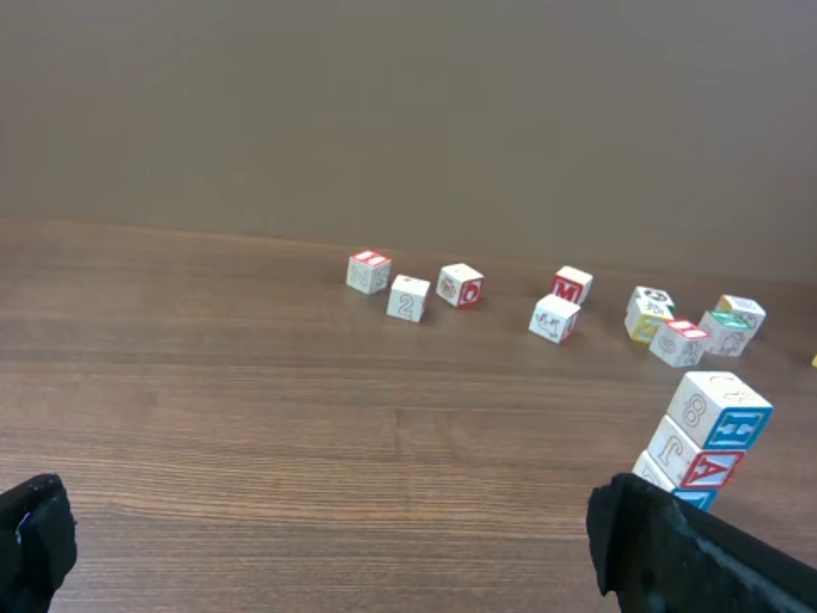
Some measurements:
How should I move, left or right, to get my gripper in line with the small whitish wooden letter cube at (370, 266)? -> Right.
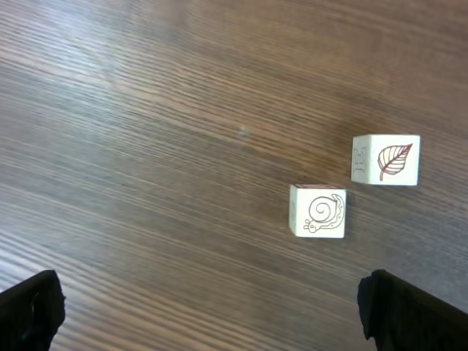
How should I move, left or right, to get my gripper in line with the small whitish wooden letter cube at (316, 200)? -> Right.
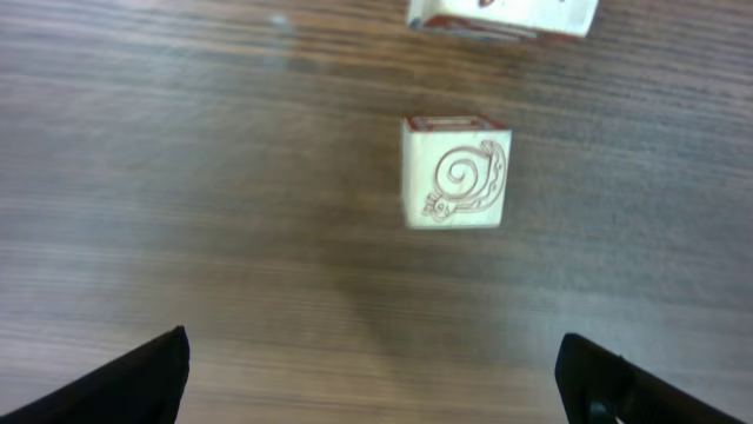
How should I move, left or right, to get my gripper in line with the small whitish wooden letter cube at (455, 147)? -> Right.
